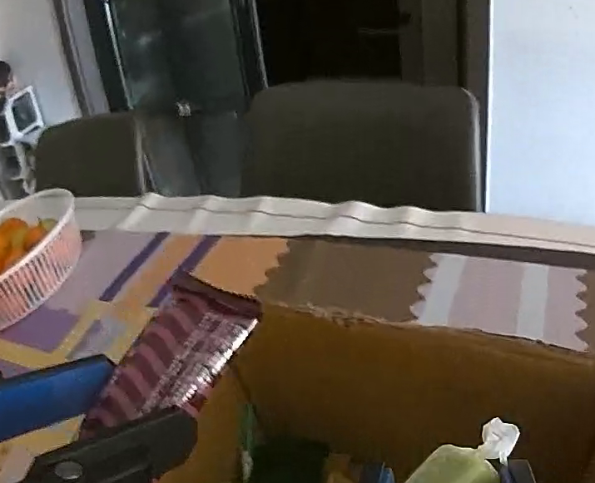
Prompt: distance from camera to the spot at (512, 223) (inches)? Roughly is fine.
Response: About 21 inches from the camera.

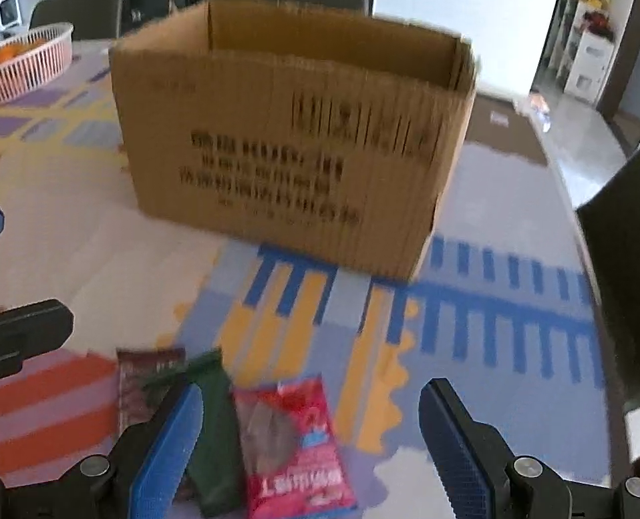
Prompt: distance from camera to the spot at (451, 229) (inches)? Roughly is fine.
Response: About 13 inches from the camera.

